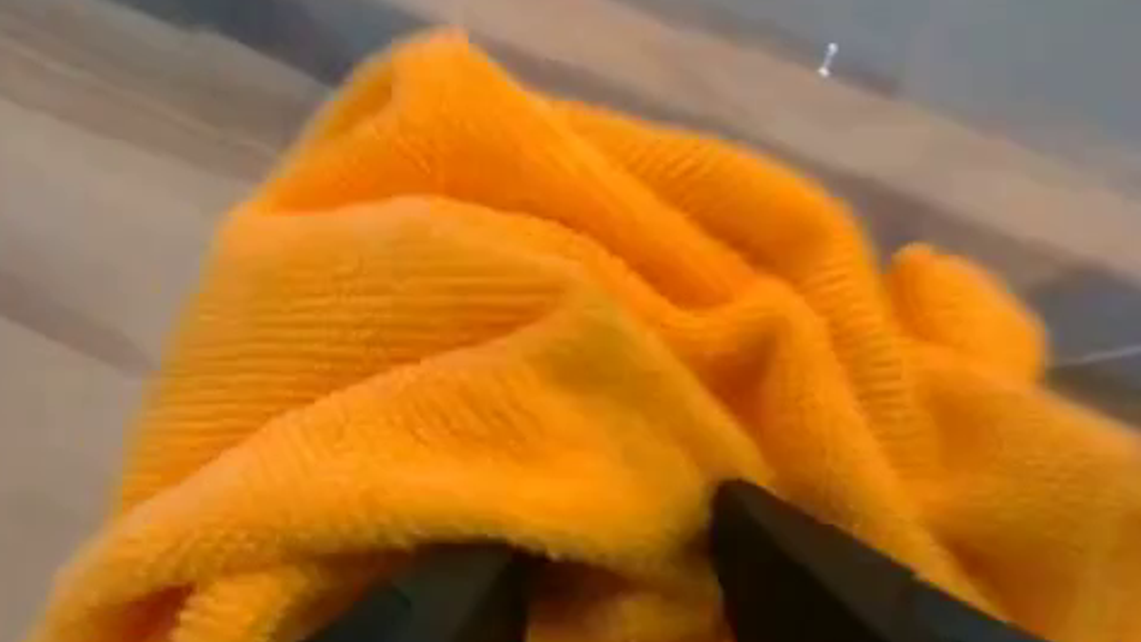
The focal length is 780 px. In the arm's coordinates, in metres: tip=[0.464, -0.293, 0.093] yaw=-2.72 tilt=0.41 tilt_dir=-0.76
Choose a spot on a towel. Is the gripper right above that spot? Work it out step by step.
Towel: at (548, 318)
Where the gripper would land: (634, 514)
Gap right in the picture ~ -0.009 m
Gap up in the picture ~ 0.026 m
Picture right, in the arm's axes = (cos(yaw), sin(yaw)) = (cos(-2.72), sin(-2.72)) = (-0.912, -0.409)
Picture up, in the arm's axes = (-sin(yaw), cos(yaw)) = (0.409, -0.912)
Move = gap right * picture right + gap up * picture up = -0.009 * (-0.912, -0.409) + 0.026 * (0.409, -0.912) = (0.019, -0.020) m
Goal = tip + move = (0.464, -0.293) + (0.019, -0.020) = (0.483, -0.313) m
Distance to move = sqrt(0.019**2 + (-0.020)**2) = 0.028 m
Lined up (within 0.02 m)? 0.028 >= 0.02, so no
